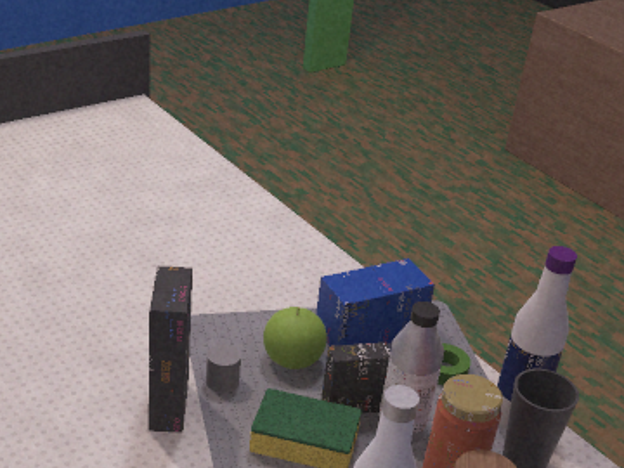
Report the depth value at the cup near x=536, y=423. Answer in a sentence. The distance between the camera and the cup near x=536, y=423 comes out to 106 centimeters.
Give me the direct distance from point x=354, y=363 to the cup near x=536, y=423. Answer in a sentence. In the real scene, point x=354, y=363 and the cup near x=536, y=423 are separated by 21 centimeters, point to point.
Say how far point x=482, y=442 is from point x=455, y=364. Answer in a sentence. From point x=482, y=442 to point x=455, y=364 it is 28 centimeters.
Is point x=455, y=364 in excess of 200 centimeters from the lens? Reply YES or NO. NO.
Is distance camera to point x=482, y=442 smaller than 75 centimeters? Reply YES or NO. NO.
